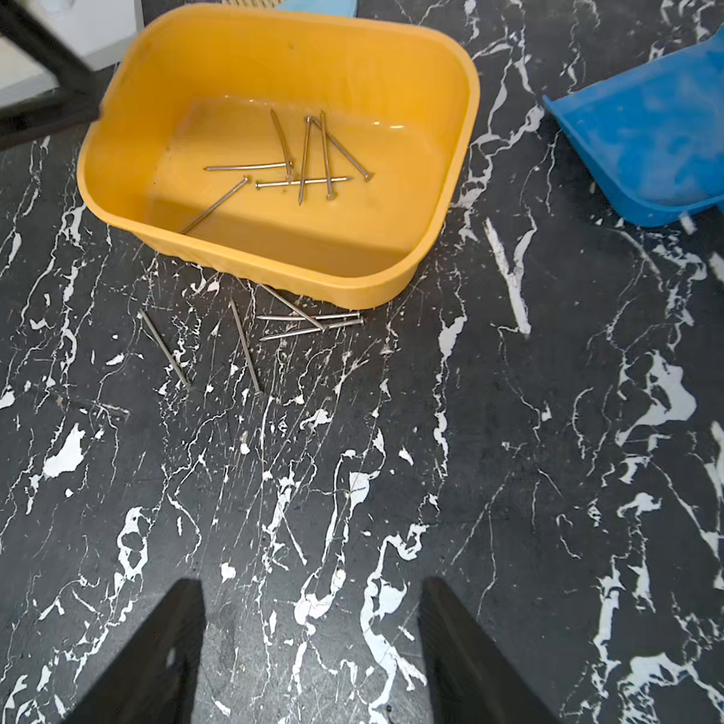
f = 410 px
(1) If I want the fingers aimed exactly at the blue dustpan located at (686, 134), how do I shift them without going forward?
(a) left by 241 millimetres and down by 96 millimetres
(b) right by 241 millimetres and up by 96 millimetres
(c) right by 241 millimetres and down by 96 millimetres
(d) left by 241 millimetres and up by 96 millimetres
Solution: b
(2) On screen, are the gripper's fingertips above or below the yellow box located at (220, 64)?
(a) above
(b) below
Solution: b
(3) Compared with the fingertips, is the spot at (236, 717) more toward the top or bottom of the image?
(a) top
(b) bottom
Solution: b
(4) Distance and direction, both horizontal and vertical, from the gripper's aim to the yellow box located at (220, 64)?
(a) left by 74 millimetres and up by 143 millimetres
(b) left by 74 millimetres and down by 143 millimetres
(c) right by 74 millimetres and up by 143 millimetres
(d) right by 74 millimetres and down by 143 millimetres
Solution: a
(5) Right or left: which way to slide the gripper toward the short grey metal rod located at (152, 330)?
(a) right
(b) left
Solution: b
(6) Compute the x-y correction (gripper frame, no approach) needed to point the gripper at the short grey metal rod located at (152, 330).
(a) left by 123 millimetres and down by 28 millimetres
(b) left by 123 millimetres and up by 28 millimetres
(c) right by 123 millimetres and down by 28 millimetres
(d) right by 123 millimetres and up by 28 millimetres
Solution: a
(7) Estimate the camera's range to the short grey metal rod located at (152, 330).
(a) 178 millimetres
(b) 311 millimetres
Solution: b
